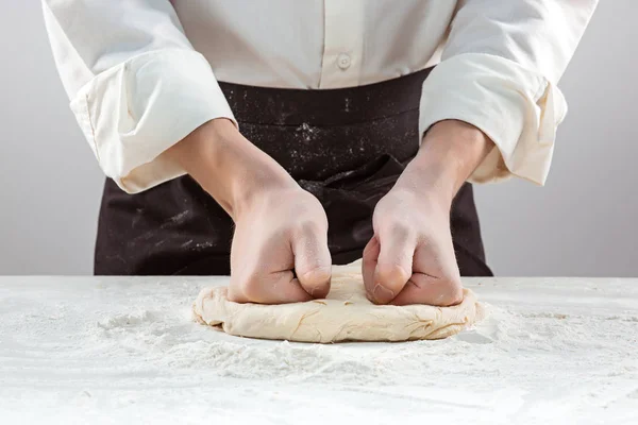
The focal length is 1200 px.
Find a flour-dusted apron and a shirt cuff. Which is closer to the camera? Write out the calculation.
Flour-dusted apron: at (312, 155), depth: about 129.4 cm
Shirt cuff: at (147, 113), depth: about 109.7 cm
Depths: 109.7 < 129.4
Closer to the camera: shirt cuff
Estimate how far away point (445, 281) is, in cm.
100.8
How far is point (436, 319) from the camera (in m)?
0.981
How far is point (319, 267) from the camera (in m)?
0.976
